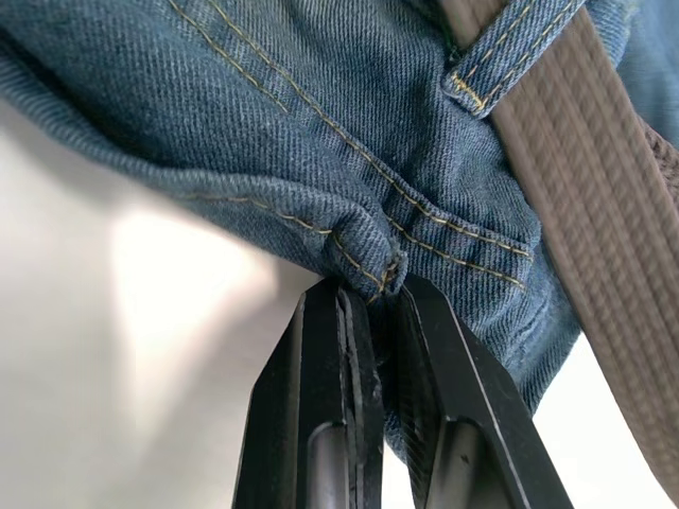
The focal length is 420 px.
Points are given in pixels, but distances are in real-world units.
Question: Please compute the straight-line distance between the spot at pixel [101, 185] and the spot at pixel [516, 406].
Answer: 0.08m

Question: Let me know the depth of the spot at pixel [524, 49].
Answer: 0.10m

Question: Now find how far the spot at pixel [172, 242] is from the spot at pixel [360, 35].
Answer: 0.06m

Question: From where this photo was taken, how far away is the spot at pixel [452, 48]?
Answer: 0.10m

Question: What's the 3D distance the spot at pixel [524, 49] to the spot at pixel [226, 132]?
Answer: 0.07m

Question: How far away does the spot at pixel [516, 406] sit from the point where this was shot?
Answer: 0.06m

